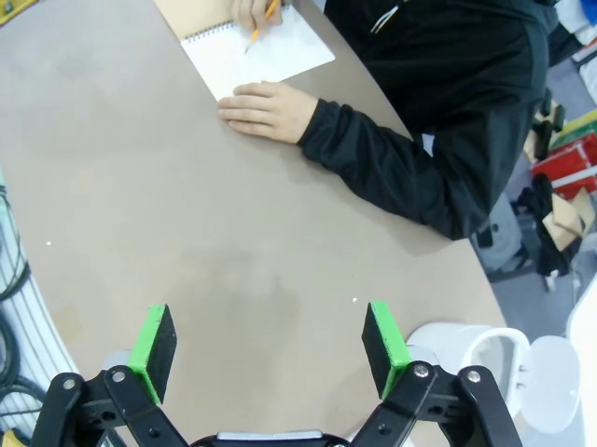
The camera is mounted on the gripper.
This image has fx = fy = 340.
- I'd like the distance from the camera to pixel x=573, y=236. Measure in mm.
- Around 1099 mm.
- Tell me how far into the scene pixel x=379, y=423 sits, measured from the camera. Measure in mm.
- Roughly 76 mm from the viewpoint.
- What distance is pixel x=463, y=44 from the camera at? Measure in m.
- Maybe 0.37 m.
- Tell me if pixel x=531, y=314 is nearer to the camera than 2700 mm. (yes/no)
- Yes.
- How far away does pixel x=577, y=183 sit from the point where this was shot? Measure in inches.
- Maybe 57 in.
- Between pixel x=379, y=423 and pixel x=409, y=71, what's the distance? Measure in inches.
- About 20 in, straight-line.
